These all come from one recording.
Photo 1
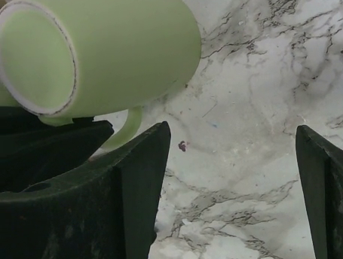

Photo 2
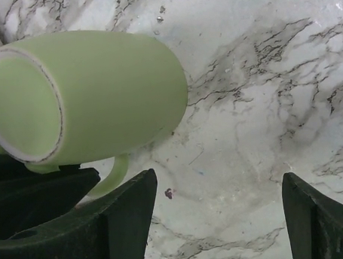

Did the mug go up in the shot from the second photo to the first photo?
yes
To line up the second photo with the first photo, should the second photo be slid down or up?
up
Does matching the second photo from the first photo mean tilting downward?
no
